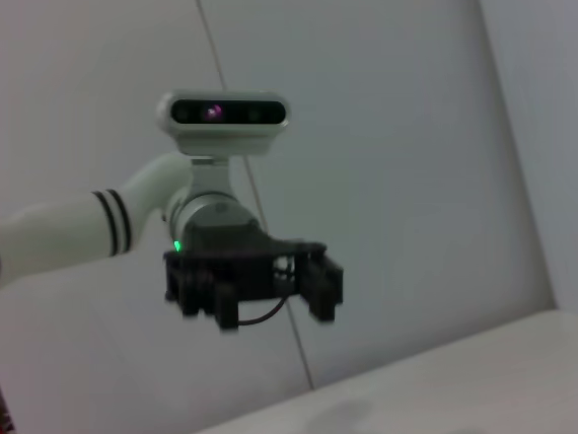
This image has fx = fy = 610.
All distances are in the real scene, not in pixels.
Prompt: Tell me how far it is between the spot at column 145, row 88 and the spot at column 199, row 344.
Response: 12.6 inches

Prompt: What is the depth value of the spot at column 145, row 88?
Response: 28.8 inches

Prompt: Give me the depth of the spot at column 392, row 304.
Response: 32.7 inches

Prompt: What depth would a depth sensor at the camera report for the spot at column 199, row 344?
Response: 30.4 inches

